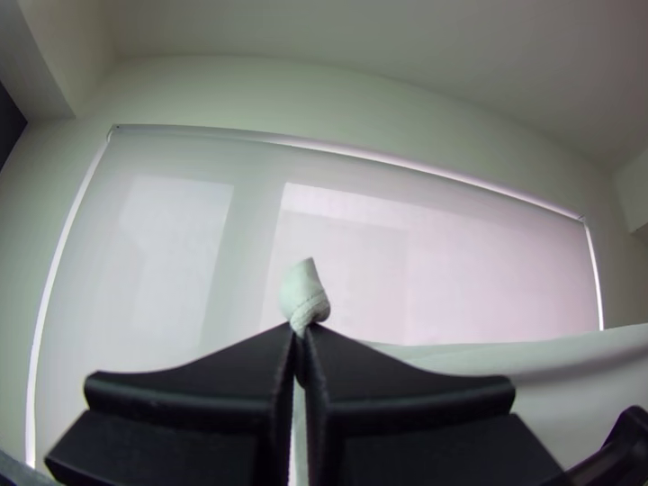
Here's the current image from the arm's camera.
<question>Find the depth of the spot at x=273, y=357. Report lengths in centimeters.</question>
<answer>Somewhere near 6.7 centimeters.</answer>
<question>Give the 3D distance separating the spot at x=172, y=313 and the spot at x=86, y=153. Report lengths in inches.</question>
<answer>~22.6 inches</answer>
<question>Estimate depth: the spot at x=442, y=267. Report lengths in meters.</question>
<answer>It's roughly 0.751 meters from the lens.</answer>
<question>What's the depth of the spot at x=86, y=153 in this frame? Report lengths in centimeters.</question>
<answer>Maybe 70.4 centimeters.</answer>
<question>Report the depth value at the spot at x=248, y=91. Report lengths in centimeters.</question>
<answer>84.6 centimeters or so.</answer>
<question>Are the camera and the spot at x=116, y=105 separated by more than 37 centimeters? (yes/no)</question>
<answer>yes</answer>
